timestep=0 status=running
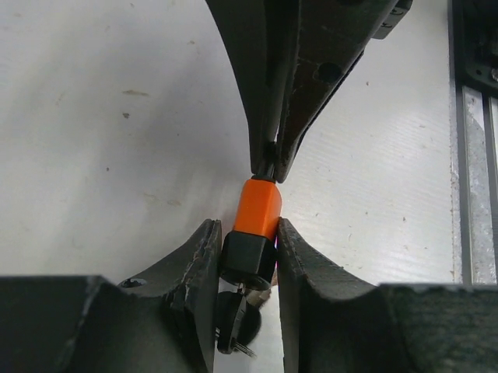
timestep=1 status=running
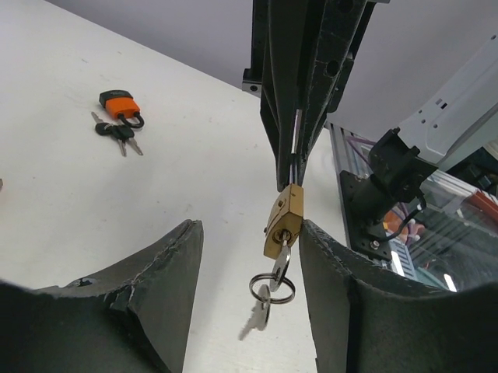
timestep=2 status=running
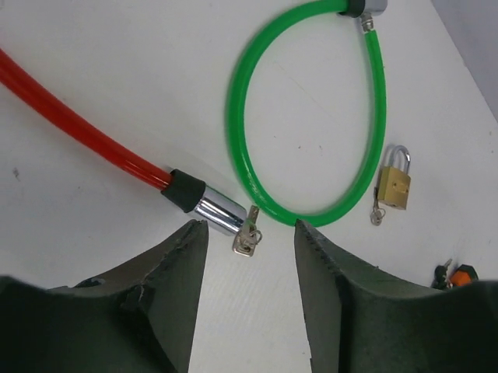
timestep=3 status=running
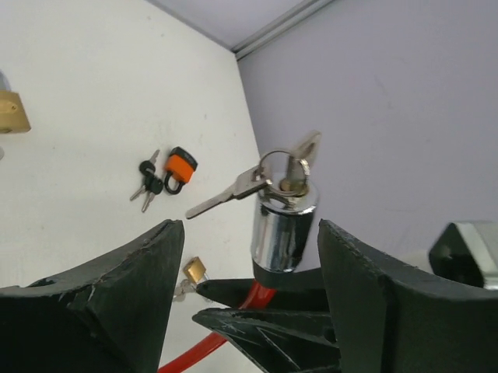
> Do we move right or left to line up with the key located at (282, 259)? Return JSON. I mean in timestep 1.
{"result": "right"}
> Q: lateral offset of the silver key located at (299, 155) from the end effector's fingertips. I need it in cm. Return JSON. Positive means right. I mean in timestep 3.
{"right_cm": 1.8}
